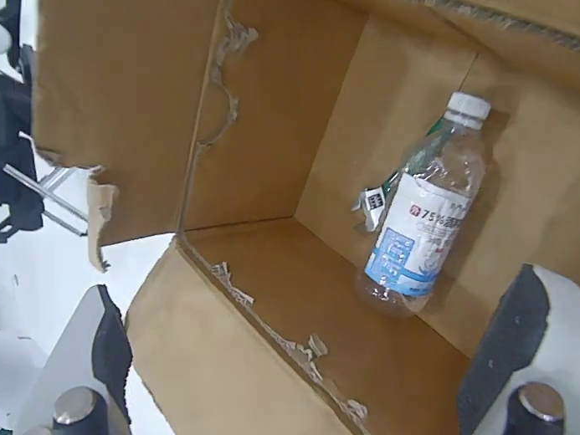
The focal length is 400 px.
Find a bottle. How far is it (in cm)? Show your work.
Location: (441, 176)
Opposite edges: (377, 307), (475, 97)
Apparent span = √((475 − 377)² + (307 − 97)²) = 232 px
Real span ≈ 17.7 cm
Distance = focal length × real span / apparent span = 400 × 17.7 / 232 = 30.5 cm
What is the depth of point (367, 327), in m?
0.350
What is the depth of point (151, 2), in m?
0.234
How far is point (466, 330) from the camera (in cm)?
35.1
